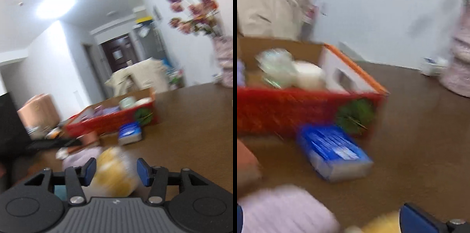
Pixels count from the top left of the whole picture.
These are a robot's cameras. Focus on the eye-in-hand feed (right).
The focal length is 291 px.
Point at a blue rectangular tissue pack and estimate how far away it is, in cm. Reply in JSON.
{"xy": [334, 152], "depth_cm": 31.0}
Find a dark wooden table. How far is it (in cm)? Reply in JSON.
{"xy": [441, 156], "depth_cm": 40.4}
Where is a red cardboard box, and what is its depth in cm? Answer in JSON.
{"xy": [247, 110], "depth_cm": 31.2}
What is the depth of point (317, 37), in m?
1.933
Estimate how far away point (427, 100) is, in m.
0.598
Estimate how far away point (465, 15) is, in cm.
62.6
